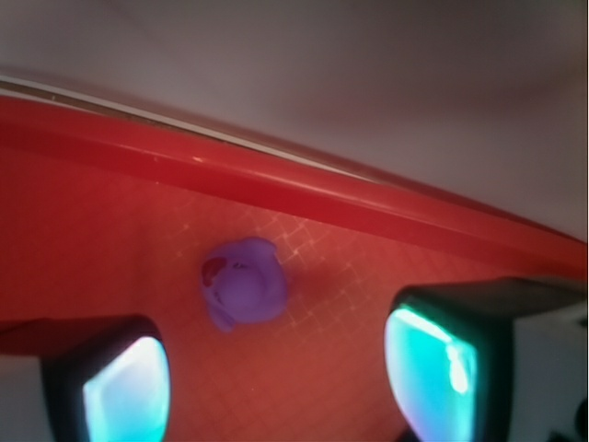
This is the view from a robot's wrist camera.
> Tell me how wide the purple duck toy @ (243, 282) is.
Around 4.0 cm.
